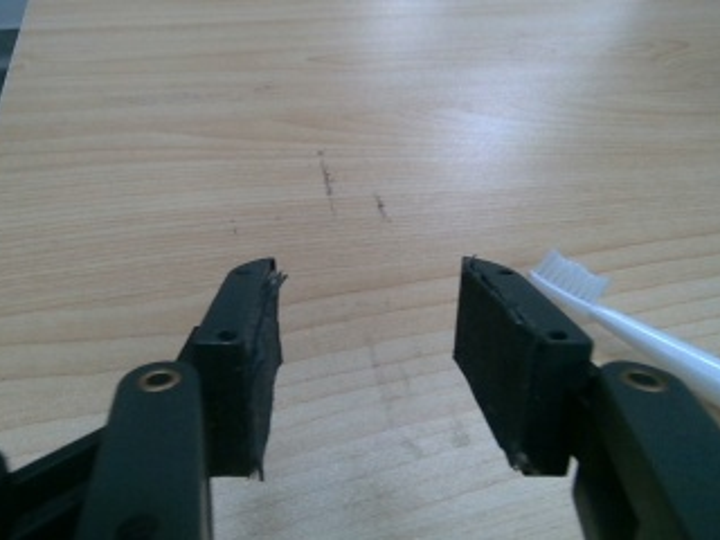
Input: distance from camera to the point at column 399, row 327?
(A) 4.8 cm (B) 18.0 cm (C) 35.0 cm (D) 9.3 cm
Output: B
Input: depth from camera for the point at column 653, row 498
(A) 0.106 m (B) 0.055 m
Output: B
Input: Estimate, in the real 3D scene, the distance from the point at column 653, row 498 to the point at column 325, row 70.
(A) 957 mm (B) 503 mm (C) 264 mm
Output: C
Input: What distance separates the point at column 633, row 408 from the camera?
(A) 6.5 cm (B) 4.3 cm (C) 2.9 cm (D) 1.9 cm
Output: A
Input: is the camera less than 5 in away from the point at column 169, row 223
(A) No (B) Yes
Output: A
